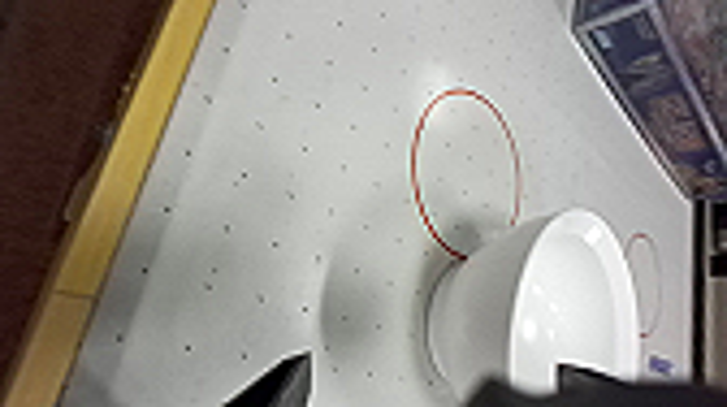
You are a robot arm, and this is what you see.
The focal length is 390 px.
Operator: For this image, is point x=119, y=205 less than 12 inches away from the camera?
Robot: Yes
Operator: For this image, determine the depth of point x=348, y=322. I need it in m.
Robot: 0.211 metres
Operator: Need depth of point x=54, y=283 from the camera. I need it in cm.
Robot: 12.9 centimetres
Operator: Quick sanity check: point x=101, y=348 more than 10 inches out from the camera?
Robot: No
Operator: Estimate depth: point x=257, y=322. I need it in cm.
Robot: 18.1 centimetres
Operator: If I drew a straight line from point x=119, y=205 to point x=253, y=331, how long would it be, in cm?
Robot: 8.0 centimetres
